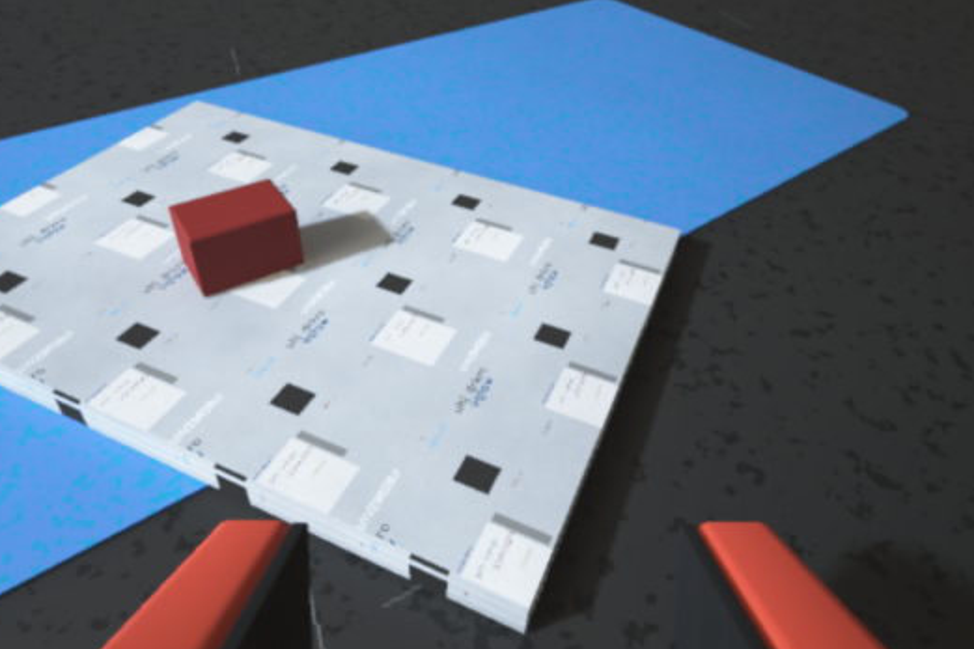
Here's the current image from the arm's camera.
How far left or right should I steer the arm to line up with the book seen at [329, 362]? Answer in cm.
4.8 cm to the left.

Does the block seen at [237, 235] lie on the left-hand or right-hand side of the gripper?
Left.

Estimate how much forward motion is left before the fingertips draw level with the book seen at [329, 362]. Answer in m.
About 0.126 m.

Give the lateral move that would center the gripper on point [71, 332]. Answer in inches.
5.1 in to the left.

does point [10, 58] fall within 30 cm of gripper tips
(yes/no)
No.

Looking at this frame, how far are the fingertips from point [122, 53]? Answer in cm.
About 42.7 cm.

